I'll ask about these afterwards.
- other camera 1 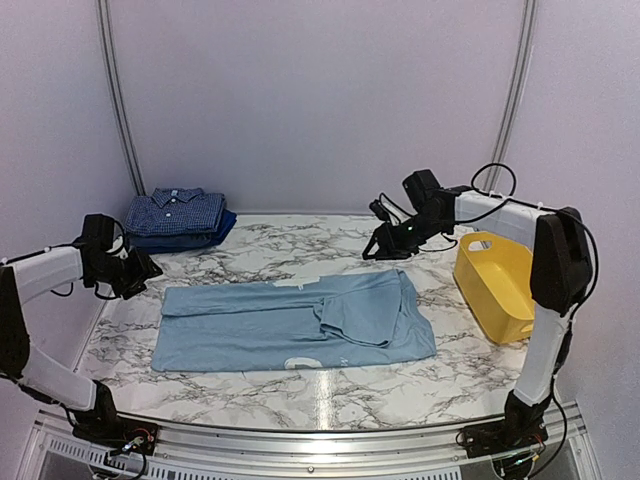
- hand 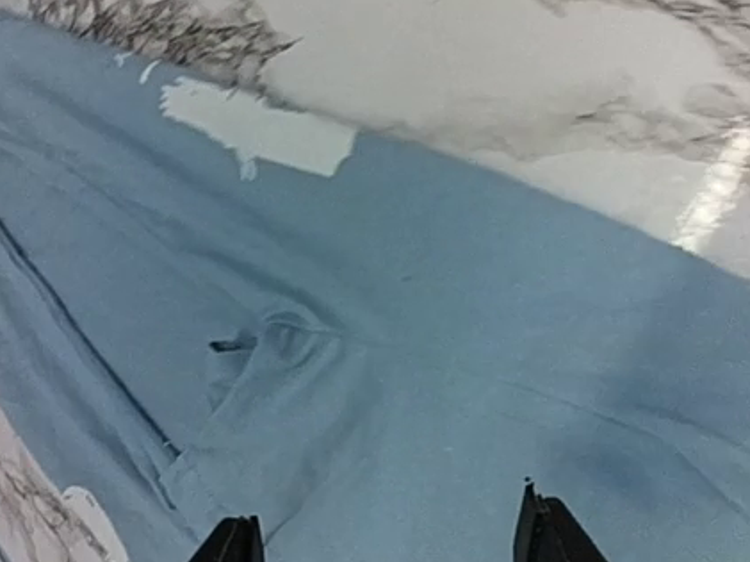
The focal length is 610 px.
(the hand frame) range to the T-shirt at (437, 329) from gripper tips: 0.12 metres.
